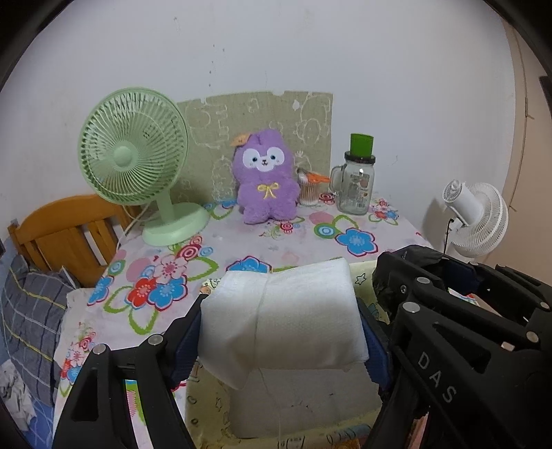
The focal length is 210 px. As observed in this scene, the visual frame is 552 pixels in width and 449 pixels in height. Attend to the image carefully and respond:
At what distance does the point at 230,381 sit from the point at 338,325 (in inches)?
2.17

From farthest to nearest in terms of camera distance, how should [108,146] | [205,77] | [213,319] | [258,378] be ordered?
[205,77]
[108,146]
[258,378]
[213,319]

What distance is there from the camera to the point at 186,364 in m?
0.068

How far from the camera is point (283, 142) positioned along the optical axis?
1.510 ft

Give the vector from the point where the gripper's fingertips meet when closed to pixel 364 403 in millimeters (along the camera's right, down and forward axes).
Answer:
(89, 133, 28)

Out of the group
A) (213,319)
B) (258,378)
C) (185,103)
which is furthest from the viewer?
(185,103)

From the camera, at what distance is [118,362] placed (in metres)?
0.056

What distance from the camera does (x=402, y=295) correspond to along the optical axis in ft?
0.306

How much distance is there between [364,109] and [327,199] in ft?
0.923

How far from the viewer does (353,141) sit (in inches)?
15.60

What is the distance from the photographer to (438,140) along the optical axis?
20.20 inches

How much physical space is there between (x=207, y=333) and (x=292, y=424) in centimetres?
16.0

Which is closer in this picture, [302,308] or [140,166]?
[302,308]

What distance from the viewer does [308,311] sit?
0.090 metres

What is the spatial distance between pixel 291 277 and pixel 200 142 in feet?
1.592

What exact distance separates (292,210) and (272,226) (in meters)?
0.057

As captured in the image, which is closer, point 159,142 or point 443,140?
point 159,142

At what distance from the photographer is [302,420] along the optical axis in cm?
15.3

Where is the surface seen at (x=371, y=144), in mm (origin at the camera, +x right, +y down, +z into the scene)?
(199, -208, 389)

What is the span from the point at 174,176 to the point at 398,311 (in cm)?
37.7

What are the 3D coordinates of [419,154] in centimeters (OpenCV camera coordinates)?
(46.7, -28.6, 54.4)

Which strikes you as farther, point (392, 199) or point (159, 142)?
point (392, 199)

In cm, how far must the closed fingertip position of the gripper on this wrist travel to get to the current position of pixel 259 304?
3.7

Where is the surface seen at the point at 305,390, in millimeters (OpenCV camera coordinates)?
(28, 156, 181)

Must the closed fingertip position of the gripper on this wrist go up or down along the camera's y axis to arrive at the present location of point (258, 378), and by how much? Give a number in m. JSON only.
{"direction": "down", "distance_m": 0.115}

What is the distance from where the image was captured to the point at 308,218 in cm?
47.0

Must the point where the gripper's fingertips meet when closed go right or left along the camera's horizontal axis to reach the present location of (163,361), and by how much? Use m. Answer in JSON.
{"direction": "left", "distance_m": 0.042}
